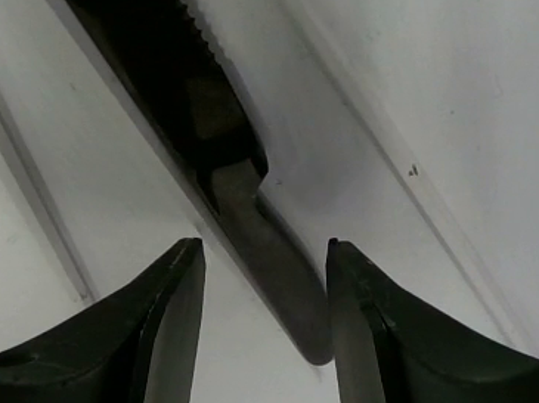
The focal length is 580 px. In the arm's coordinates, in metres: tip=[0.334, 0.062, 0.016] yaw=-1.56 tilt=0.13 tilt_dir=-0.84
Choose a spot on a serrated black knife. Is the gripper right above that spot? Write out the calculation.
Serrated black knife: pixel (127, 11)
Where the gripper would land: (258, 220)
Gap right in the image ≈ -0.024 m
Gap up in the image ≈ 0.064 m
Image right, in the arm's axes = (cos(yaw), sin(yaw)) = (cos(-1.56), sin(-1.56)) = (0.011, -1.000)
Image up, in the arm's axes = (-sin(yaw), cos(yaw)) = (1.000, 0.011)
Move = gap right · image right + gap up · image up = -0.024 · (0.011, -1.000) + 0.064 · (1.000, 0.011) = (0.064, 0.025) m
Target = tip + move = (0.334, 0.062) + (0.064, 0.025) = (0.398, 0.087) m
Length of the move = √(0.064² + 0.025²) = 0.069 m
Lined up (within 0.02 m)? 0.069 ≥ 0.02, so no
